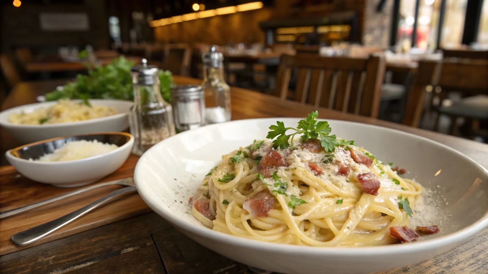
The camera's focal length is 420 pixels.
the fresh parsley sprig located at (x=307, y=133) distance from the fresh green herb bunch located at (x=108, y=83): 48.3cm
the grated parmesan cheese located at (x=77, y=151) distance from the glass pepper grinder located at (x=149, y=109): 11.0cm
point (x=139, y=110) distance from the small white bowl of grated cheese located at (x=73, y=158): 11.7cm
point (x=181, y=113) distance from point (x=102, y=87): 25.1cm
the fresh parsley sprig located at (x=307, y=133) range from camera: 35.0cm
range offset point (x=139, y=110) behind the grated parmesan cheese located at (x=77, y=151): 8.3cm
